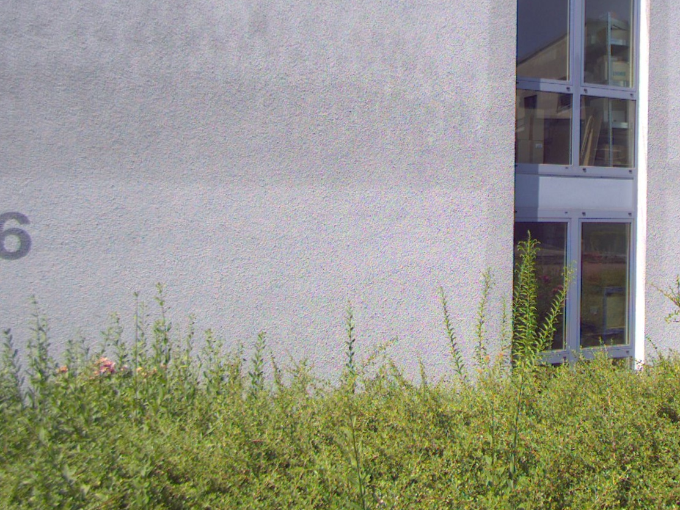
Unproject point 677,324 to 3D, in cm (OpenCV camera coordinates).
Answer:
(443, 89, 738)

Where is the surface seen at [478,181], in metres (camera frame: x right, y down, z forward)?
(1.56, -0.80, 6.63)

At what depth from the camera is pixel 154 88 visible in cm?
585

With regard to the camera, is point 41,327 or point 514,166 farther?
point 514,166

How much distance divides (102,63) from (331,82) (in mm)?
2056

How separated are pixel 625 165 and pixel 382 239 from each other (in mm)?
3420

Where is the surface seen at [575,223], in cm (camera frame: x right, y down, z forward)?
(292, -37, 710)

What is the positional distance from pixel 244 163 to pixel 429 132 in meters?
1.96

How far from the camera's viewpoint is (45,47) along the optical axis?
5.62 m

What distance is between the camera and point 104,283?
19.4ft

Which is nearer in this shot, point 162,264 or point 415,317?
point 162,264

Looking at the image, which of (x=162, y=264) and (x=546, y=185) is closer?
(x=162, y=264)

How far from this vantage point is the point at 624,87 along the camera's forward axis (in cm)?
721

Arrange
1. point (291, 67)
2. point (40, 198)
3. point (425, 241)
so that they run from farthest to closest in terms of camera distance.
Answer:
point (425, 241), point (291, 67), point (40, 198)

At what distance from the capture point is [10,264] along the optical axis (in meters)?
5.74

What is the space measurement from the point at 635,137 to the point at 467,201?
8.43 ft

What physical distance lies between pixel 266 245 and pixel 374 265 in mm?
1128

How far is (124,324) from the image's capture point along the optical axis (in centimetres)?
595

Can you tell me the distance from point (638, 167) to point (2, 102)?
6822 mm

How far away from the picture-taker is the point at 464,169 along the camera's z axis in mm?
6575

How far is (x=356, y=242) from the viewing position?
6364 mm

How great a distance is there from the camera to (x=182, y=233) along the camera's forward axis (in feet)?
19.7

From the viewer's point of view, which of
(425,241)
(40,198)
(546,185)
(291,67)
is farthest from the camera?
(546,185)
